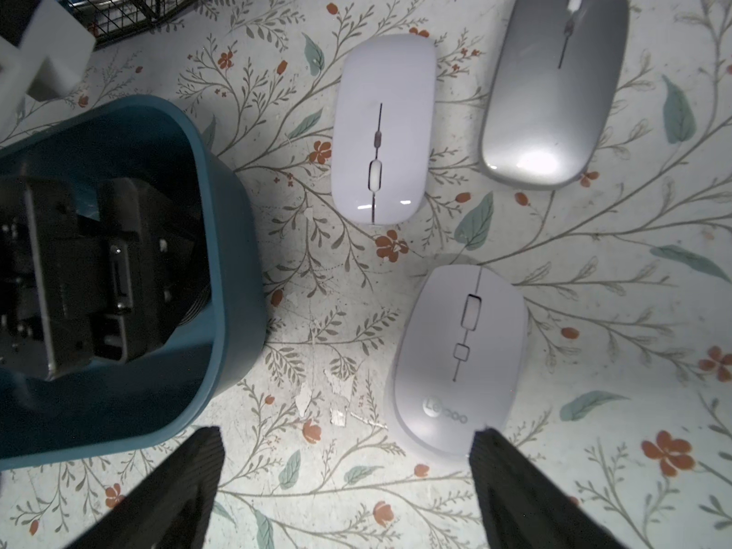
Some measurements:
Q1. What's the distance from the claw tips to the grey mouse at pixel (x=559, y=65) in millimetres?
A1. roughly 190mm

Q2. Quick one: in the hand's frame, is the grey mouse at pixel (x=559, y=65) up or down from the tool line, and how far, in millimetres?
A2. up by 105mm

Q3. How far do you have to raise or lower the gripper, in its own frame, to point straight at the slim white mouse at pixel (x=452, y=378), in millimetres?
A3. down by 21mm

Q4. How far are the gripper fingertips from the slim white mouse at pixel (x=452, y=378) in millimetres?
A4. roughly 71mm

